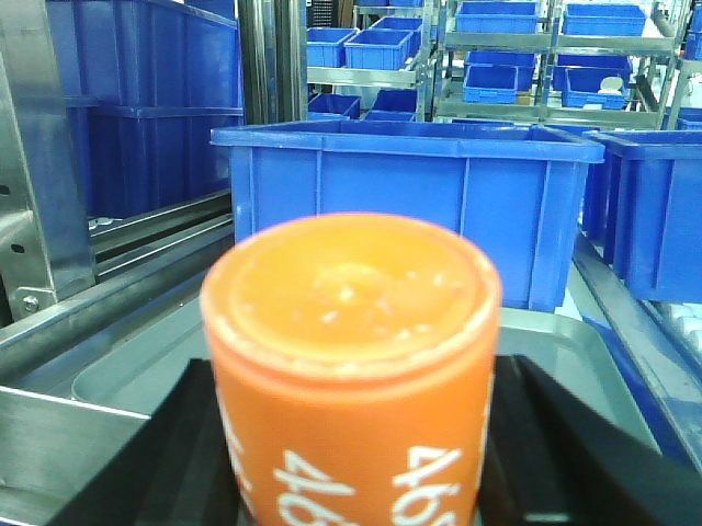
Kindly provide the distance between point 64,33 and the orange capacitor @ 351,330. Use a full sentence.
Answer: The orange capacitor @ 351,330 lies at a distance from point 64,33 of about 826 millimeters.
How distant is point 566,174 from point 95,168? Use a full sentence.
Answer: The real-world distance between point 95,168 and point 566,174 is approximately 689 millimeters.
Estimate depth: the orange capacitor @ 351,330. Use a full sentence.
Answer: The range from the camera to the orange capacitor @ 351,330 is 75 millimeters.
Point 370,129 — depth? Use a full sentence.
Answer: Point 370,129 has a depth from the camera of 893 millimeters.
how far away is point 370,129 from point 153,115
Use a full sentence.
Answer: Between point 153,115 and point 370,129, the distance is 339 millimeters.
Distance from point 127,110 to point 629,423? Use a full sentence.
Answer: Point 629,423 and point 127,110 are 740 millimeters apart.
